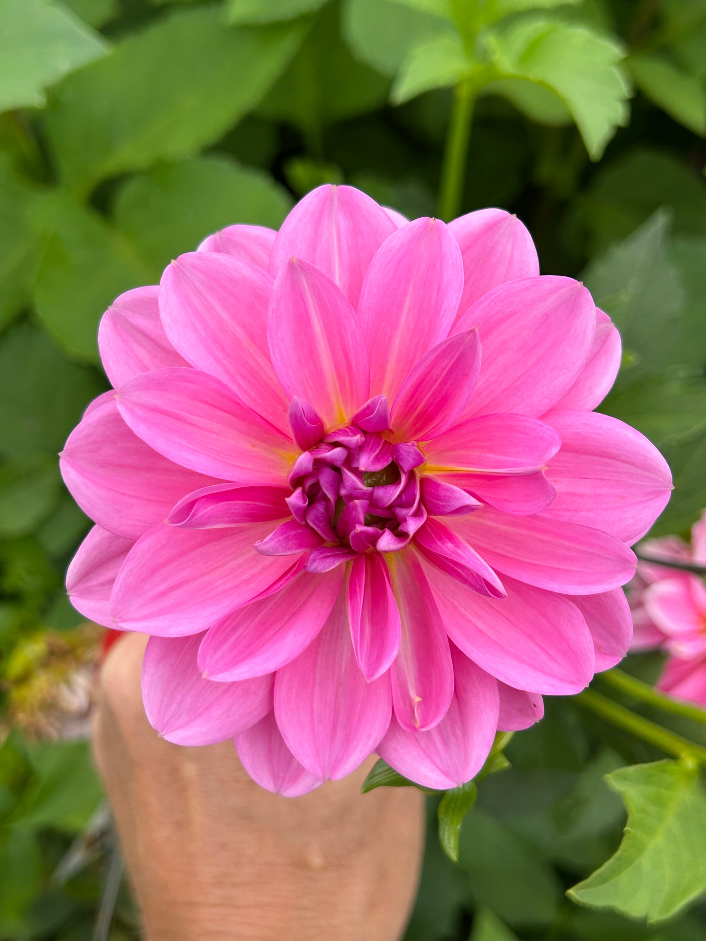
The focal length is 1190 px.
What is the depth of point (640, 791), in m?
0.262
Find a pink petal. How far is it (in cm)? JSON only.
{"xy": [331, 703], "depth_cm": 23.2}
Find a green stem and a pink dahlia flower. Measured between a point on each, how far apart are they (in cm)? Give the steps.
Green stem: pixel (456, 153), depth ~ 35.1 cm
Pink dahlia flower: pixel (358, 492), depth ~ 22.5 cm
Gap across the image ~ 10.2 cm
Depth gap = 35.1 - 22.5 = 12.6 cm
Total distance = sqrt(gap across the image**2 + depth gap**2) = sqrt(10.2**2 + 12.6**2) = 16.2 cm
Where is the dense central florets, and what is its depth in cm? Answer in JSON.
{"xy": [359, 490], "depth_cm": 22.5}
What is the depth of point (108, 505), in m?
0.226
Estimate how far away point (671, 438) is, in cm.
30.5
